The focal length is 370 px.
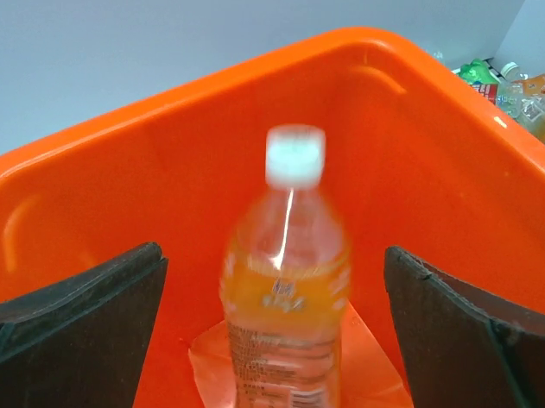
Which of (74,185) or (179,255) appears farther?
(179,255)

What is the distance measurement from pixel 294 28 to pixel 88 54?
1.003ft

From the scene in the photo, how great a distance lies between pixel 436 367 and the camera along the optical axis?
93mm

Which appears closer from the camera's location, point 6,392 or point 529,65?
point 6,392

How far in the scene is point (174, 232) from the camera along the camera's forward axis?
31.0cm

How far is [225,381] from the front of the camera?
0.481 metres

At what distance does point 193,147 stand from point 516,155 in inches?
7.84

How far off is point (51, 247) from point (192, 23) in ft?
1.330

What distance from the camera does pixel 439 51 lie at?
76.5 cm

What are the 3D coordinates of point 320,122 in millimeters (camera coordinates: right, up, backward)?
(39, 65, -301)

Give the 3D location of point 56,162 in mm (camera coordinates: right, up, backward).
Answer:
(-123, 24, -216)

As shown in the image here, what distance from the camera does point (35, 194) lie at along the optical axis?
0.219m

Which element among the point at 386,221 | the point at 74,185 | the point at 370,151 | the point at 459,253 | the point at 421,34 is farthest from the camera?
the point at 421,34

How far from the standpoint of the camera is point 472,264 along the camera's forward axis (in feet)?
0.877

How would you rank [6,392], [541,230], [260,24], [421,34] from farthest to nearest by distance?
[421,34] > [260,24] > [541,230] > [6,392]

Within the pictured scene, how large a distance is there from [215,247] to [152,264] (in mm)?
224

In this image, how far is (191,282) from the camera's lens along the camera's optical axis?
1.270ft

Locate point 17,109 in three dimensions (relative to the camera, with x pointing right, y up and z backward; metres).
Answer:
(-0.357, 0.132, -0.533)

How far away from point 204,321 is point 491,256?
351 millimetres

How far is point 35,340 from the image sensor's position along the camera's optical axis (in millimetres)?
75

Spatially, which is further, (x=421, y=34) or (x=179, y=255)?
(x=421, y=34)

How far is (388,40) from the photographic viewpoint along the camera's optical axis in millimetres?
260

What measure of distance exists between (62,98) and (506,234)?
22.64 inches
